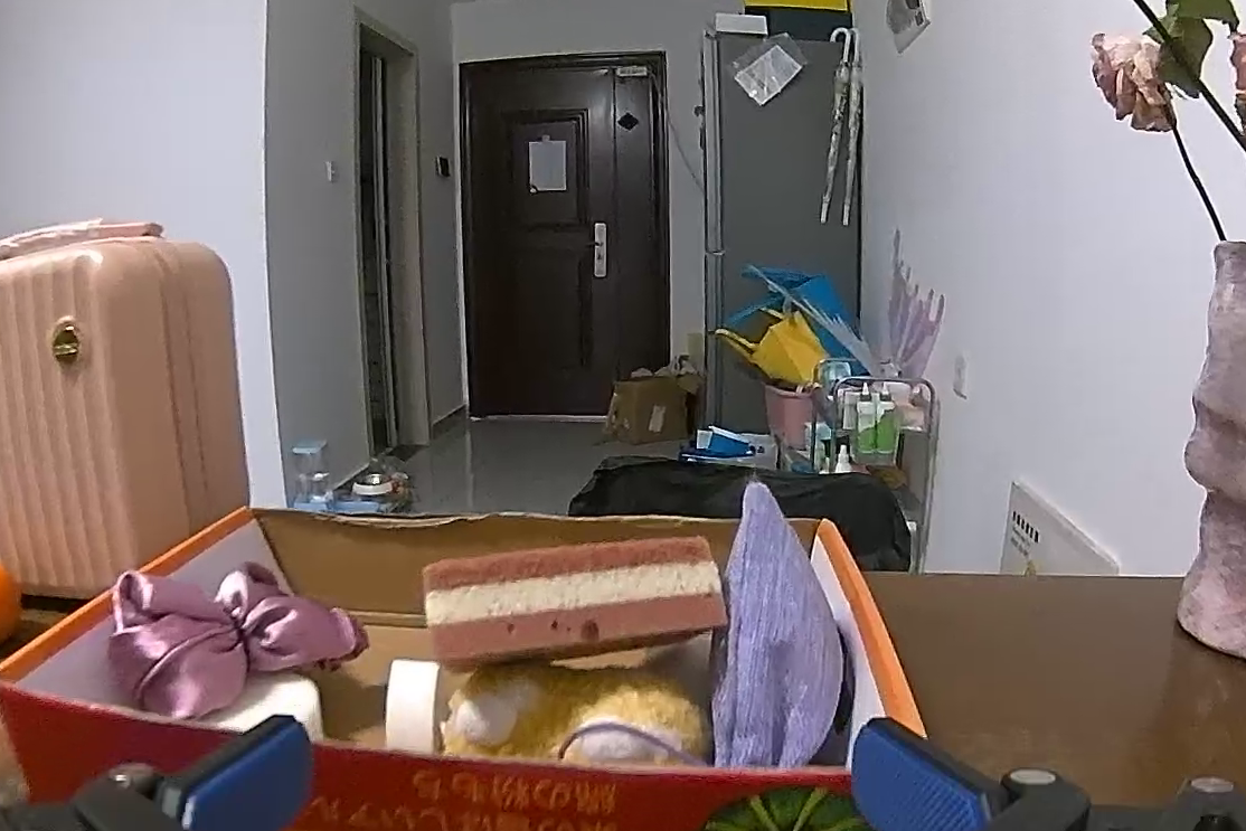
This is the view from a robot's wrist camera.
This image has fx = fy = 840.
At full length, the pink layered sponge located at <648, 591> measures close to ten centimetres.
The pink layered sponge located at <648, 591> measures four centimetres across.
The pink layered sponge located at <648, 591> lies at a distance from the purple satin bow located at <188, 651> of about nineteen centimetres.
